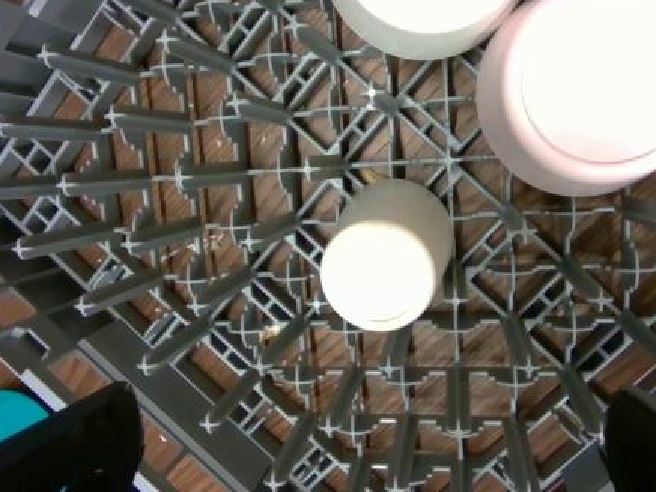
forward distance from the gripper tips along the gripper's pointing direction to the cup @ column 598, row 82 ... 16 centimetres.
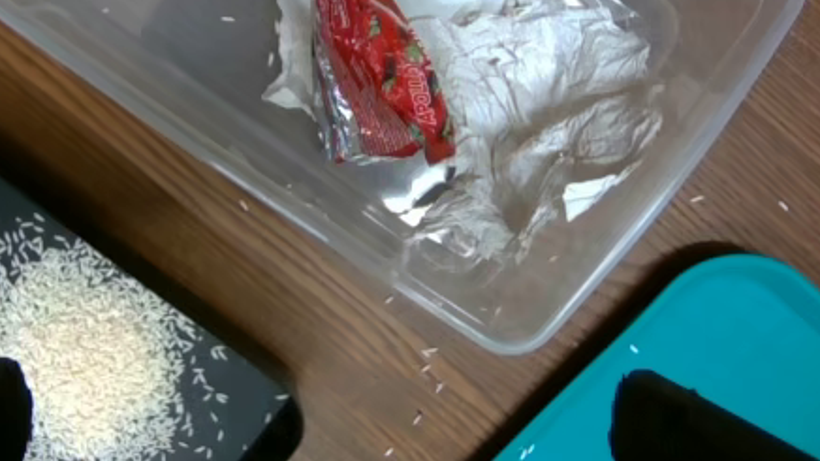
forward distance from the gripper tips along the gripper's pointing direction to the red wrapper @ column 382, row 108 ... 20 centimetres.
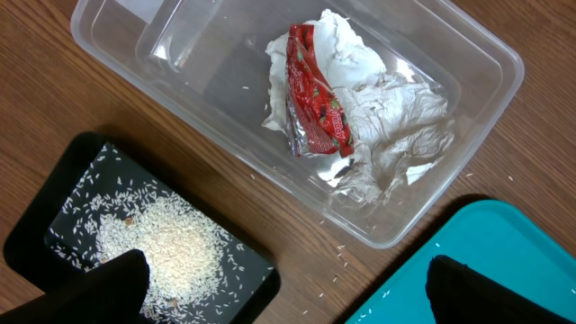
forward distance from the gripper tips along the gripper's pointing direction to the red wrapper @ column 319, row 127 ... 20 centimetres.
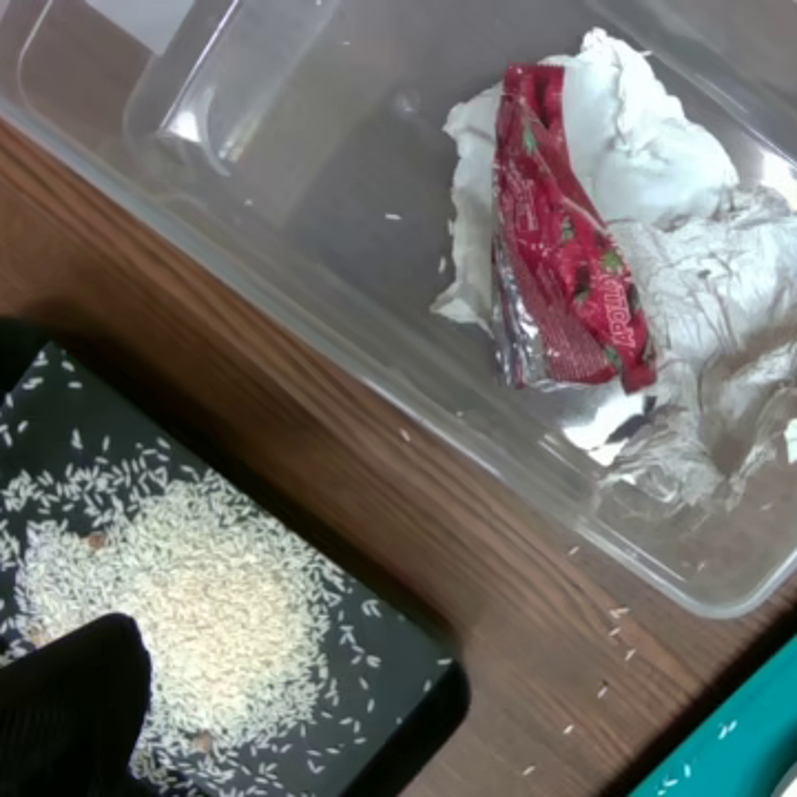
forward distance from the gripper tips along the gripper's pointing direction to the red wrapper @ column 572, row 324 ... 20 centimetres.
